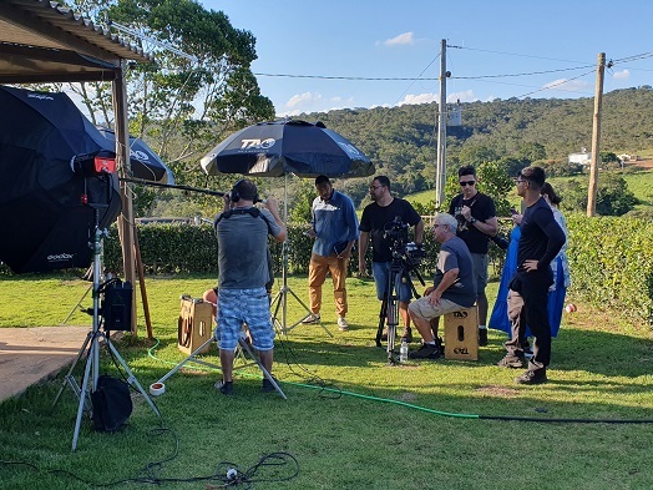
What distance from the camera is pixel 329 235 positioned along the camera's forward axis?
24.2 feet

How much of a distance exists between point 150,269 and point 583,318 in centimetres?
906

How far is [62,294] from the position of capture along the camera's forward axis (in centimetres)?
1060

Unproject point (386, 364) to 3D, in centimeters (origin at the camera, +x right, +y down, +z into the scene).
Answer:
(56, 111, 602)

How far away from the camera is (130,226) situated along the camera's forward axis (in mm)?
6276

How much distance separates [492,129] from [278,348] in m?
50.8

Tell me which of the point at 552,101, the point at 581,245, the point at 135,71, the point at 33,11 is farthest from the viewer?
the point at 552,101

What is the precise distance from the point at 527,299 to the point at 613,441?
58.7 inches

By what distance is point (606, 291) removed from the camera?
8.59 metres

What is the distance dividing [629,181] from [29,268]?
44921 mm

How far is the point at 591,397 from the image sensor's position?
5112 mm

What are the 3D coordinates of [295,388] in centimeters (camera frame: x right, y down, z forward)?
(-25, 116, 522)

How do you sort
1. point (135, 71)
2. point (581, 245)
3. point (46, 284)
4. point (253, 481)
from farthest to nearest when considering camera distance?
1. point (135, 71)
2. point (46, 284)
3. point (581, 245)
4. point (253, 481)

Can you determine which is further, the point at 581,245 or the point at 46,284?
the point at 46,284

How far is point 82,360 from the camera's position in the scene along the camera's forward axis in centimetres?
539

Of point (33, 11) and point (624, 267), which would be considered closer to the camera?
point (33, 11)

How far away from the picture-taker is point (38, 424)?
413 centimetres

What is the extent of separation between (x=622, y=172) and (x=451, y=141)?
1200 cm

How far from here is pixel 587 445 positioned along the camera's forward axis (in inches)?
161

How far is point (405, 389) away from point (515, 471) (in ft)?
5.32

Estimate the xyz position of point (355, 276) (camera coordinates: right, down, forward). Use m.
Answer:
(0.58, 0.62, 12.89)

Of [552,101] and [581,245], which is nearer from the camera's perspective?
[581,245]

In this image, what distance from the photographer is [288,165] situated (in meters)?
6.28
